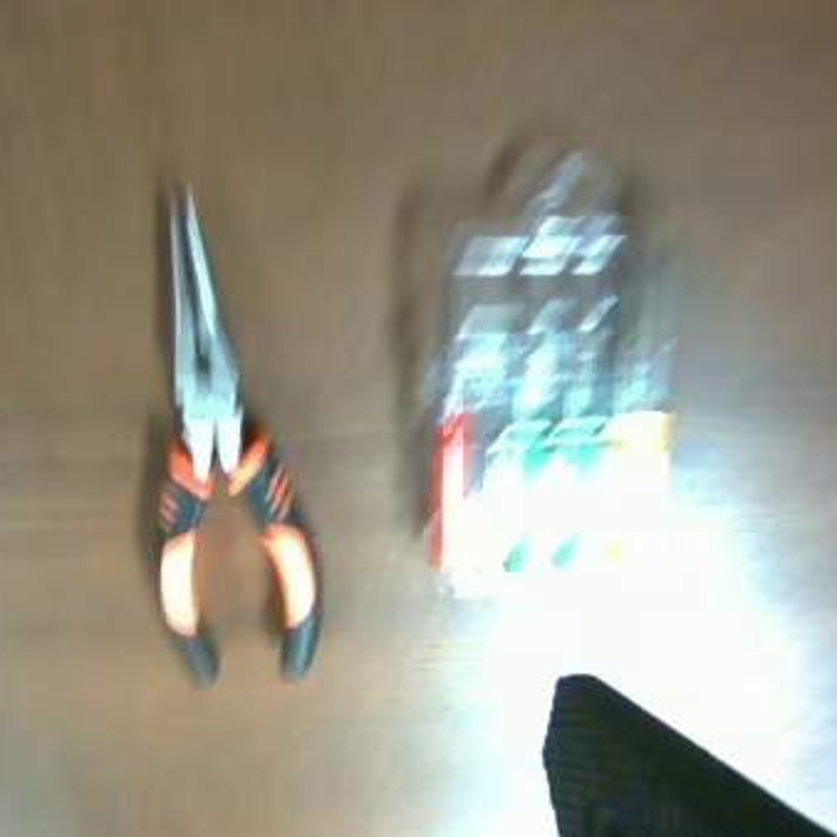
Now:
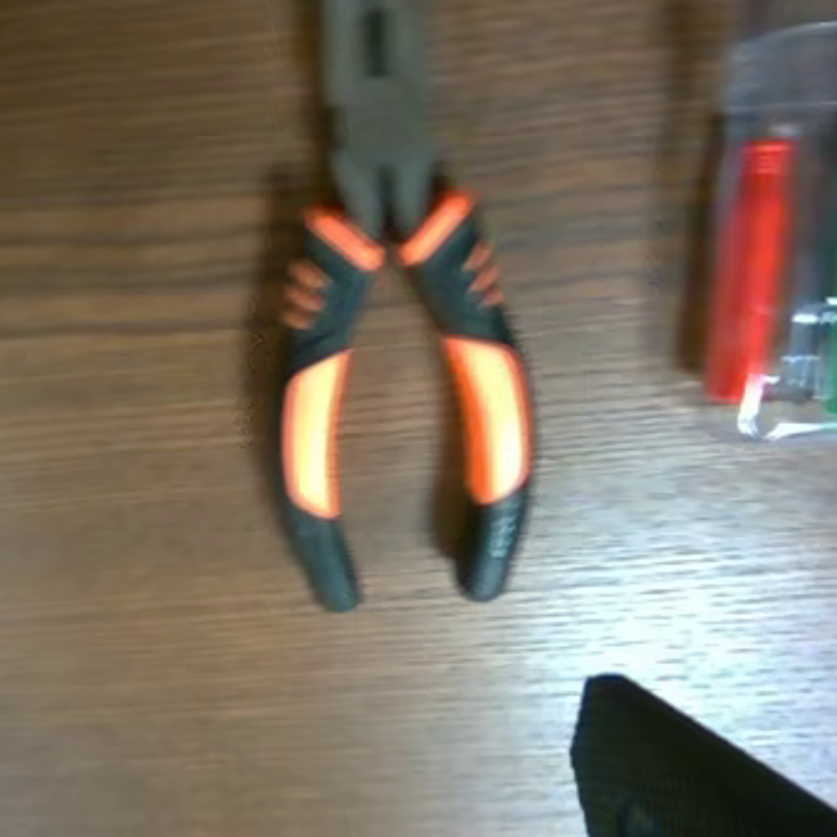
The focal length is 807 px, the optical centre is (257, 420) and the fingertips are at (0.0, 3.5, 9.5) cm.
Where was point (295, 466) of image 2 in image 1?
[171, 604]
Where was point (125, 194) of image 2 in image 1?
[55, 433]
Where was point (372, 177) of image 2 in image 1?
[204, 434]
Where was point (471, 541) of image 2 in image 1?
[285, 648]
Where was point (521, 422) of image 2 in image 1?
[312, 579]
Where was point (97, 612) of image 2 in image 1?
[49, 682]
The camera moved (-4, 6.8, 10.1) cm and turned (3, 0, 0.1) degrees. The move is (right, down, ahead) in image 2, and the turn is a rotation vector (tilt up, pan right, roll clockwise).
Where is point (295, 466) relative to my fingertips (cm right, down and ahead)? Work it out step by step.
Match in image 1: (171, 604)
Lens distortion: small
Without the rotation = (171, 604) rotated by (-3, 0, -0.1) degrees = (170, 649)
Disparity in y = 649 − 466 = 183 px
Pixels from centre = 649 − 420 = 229 px
Depth = (focal length × move down − pixels from centre × move ahead) ÷ disparity = (807 × 6.8 − 229 × 10.1) ÷ 183 = (5487.6 − 2312.9) ÷ 183 = 3174.7 ÷ 183 = 17.3 cm
Right of the camera = (x − centre x) × depth ÷ focal length = (295 − 257) × 17.3 ÷ 807 = 0.8 cm
Down from the camera = (y − centre y) × depth ÷ focal length = (466 − 420) × 17.3 ÷ 807 = 1.0 cm
Offset = (right, down, depth) − fingertips = (0.8, 1.0, 17.3) − (0.0, 3.5, 9.5) = (0.8, -2.5, 7.8) cm
Between the fingers? no
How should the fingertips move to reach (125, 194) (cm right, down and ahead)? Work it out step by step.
Match in image 1: (55, 433)
Lens distortion: small
Without the rotation = (55, 433) rotated by (-3, 0, -0.1) degrees = (55, 476)
Disparity in y = 476 − 194 = 282 px
Pixels from centre = 476 − 420 = 56 px
Depth = (focal length × move down − pixels from centre × move ahead) ÷ disparity = (807 × 6.8 − 56 × 10.1) ÷ 282 = (5487.6 − 565.6) ÷ 282 = 4922 ÷ 282 = 17.5 cm
Right of the camera = (x − centre x) × depth ÷ focal length = (125 − 257) × 17.5 ÷ 807 = -2.9 cm
Down from the camera = (y − centre y) × depth ÷ focal length = (194 − 420) × 17.5 ÷ 807 = -4.9 cm
Offset = (right, down, depth) − fingertips = (-2.9, -4.9, 17.5) − (0.0, 3.5, 9.5) = (-2.9, -8.4, 8.0) cm
Between the fingers? no
